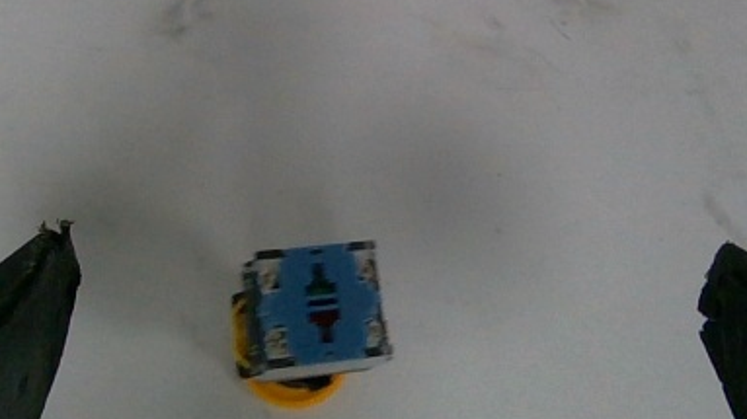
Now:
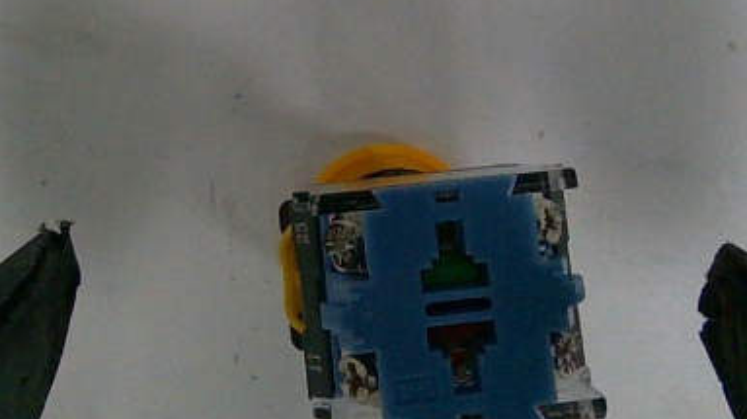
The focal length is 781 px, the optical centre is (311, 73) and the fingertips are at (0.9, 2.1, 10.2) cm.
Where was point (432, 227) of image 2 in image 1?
[309, 265]
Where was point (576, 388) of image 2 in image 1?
[380, 342]
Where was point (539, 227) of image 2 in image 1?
[360, 266]
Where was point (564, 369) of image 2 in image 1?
[374, 333]
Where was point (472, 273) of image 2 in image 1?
[329, 287]
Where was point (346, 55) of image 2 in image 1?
[268, 233]
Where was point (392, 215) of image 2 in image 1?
[291, 260]
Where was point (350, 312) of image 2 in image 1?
[271, 305]
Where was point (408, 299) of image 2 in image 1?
[299, 299]
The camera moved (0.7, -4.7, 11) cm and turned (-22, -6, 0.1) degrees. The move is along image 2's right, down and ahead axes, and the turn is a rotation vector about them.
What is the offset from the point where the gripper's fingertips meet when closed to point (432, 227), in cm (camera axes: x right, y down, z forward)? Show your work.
Same point in image 1: (309, 265)
Lens distortion: small
Without the rotation = (309, 265) rotated by (22, 6, -0.1) degrees = (391, -40)
Disparity in y = -40 - 227 = -267 px
Pixels from centre = -40 - 73 = -113 px
Depth = (focal length * move down - pixels from centre * move ahead) / disparity = (781 * (-4.7) - (-113) * 11) / (-267) = (-3670.7 - (-1243)) / (-267) = -2427.7 / (-267) = 9.1 cm
Right of the camera = (x - centre x) * depth / focal length = (432 - 311) * 9.1 / 781 = 1.4 cm
Down from the camera = (y - centre y) * depth / focal length = (227 - 73) * 9.1 / 781 = 1.8 cm
From the fingertips = (right, down, depth) - fingertips = (1.4, 1.8, 9.1) - (0.9, 2.1, 10.2) = (0.5, -0.3, -1.1) cm
Would closing now pinch that exact spot? yes
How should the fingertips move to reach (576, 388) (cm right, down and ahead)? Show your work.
Same point in image 1: (380, 342)
Lens distortion: small
Without the rotation = (380, 342) rotated by (22, 6, -0.1) degrees = (459, 33)
Disparity in y = 33 - 388 = -355 px
Pixels from centre = 33 - 73 = -40 px
Depth = (focal length * move down - pixels from centre * move ahead) / disparity = (781 * (-4.7) - (-40) * 11) / (-355) = (-3670.7 - (-440)) / (-355) = -3230.7 / (-355) = 9.1 cm
Right of the camera = (x - centre x) * depth / focal length = (576 - 311) * 9.1 / 781 = 3.1 cm
Down from the camera = (y - centre y) * depth / focal length = (388 - 73) * 9.1 / 781 = 3.7 cm
From the fingertips = (right, down, depth) - fingertips = (3.1, 3.7, 9.1) - (0.9, 2.1, 10.2) = (2.2, 1.6, -1.1) cm
Would closing now pinch that exact spot? maybe
